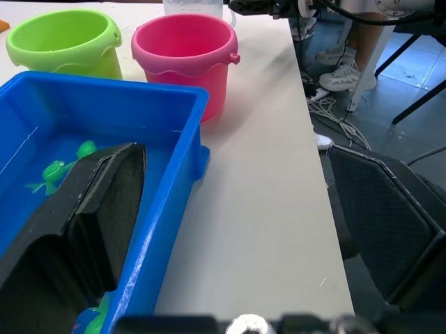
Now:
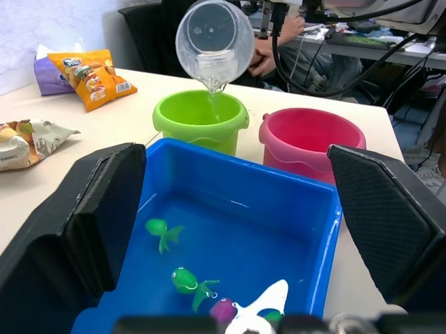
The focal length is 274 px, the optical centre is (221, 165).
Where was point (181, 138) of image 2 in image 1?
[44, 68]
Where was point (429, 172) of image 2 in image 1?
[348, 69]
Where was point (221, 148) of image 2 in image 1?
[96, 72]
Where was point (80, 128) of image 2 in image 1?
out of view
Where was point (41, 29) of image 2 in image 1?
out of view
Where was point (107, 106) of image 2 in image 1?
out of view
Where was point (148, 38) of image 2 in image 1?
out of view
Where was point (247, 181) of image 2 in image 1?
[121, 101]
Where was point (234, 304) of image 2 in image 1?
hidden
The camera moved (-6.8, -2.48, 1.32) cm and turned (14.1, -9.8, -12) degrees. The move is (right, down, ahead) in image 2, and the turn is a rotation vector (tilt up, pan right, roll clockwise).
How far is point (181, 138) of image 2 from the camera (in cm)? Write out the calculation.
Match in image 1: (44, 68)
Lens distortion: small
With the camera's turn undone = (44, 68) rotated by (-14.1, 9.8, 12) degrees = (126, 119)
Disparity in x = 126 - 181 = -55 px
Pixels from centre = 126 - 221 = -95 px
Depth = (focal length × move right - pixels from centre × move ahead) / disparity = (274 × (-6.8) - (-95) × 1.32) / (-55) = (-1863.2 - (-125.4)) / (-55) = -1737.8 / (-55) = 31.6 cm
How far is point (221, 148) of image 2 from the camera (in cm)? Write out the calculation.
Match in image 1: (96, 72)
Lens distortion: small
With the camera's turn undone = (96, 72) rotated by (-14.1, 9.8, 12) degrees = (167, 129)
Disparity in x = 167 - 221 = -54 px
Pixels from centre = 167 - 221 = -54 px
Depth = (focal length × move right - pixels from centre × move ahead) / disparity = (274 × (-6.8) - (-54) × 1.32) / (-54) = (-1863.2 - (-71.28)) / (-54) = -1791.92 / (-54) = 33.2 cm
